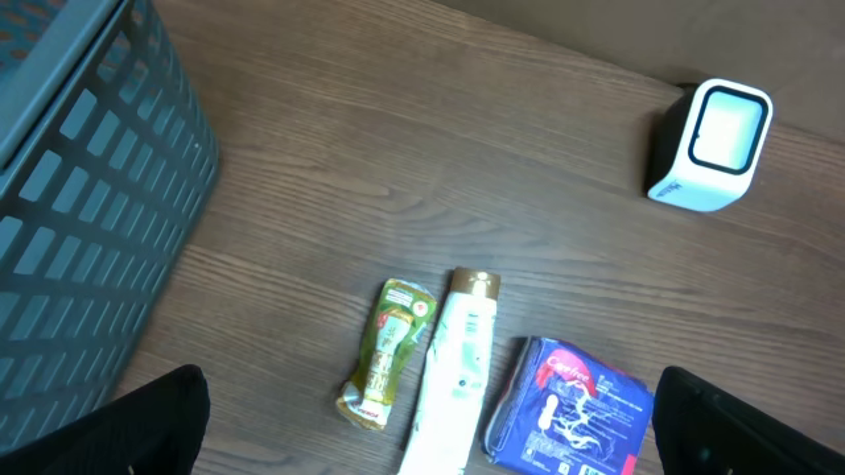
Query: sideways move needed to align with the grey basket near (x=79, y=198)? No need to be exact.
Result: 8in left.
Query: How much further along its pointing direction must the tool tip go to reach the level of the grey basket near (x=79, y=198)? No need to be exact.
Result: I'd say 6in.
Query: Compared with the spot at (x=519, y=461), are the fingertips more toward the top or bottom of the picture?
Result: The fingertips are closer to the top edge than the spot at (x=519, y=461).
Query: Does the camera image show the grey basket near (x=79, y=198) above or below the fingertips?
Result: The grey basket near (x=79, y=198) appears above the fingertips in the camera image.
